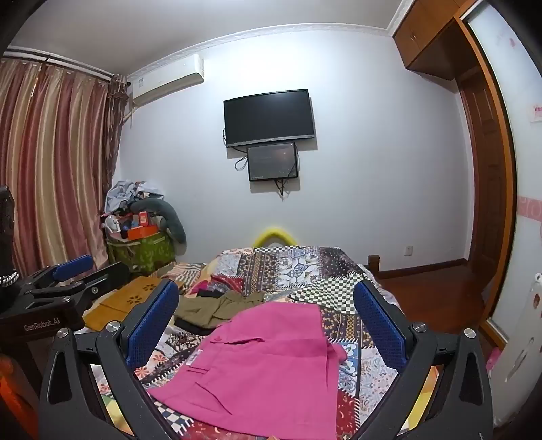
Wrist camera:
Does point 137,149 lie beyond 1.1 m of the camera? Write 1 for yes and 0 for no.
1
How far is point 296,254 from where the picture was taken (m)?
1.02 m.
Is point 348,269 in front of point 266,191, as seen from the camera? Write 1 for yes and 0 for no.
1
